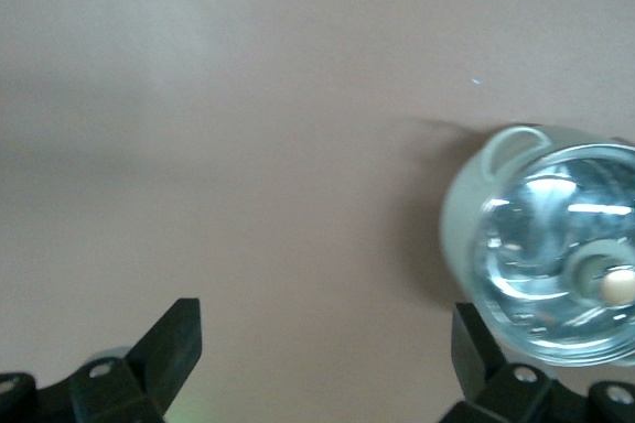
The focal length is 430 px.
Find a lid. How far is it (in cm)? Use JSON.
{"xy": [587, 260], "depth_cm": 38.7}
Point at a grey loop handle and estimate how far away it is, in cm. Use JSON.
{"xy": [506, 136], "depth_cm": 41.4}
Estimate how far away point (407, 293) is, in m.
0.581
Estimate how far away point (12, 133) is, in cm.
53.5
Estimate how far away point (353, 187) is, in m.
0.552
